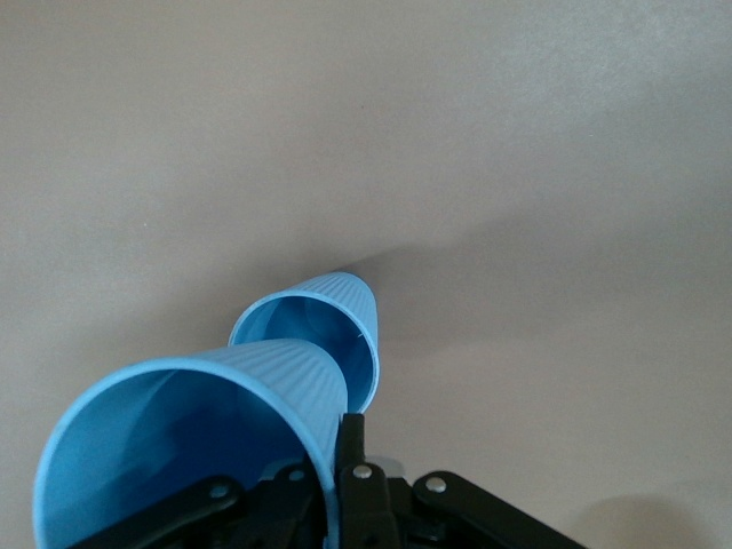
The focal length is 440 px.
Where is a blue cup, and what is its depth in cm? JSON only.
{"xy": [166, 423], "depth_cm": 16.5}
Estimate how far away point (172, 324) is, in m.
0.35
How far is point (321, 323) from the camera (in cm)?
32.0
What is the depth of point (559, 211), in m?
0.30
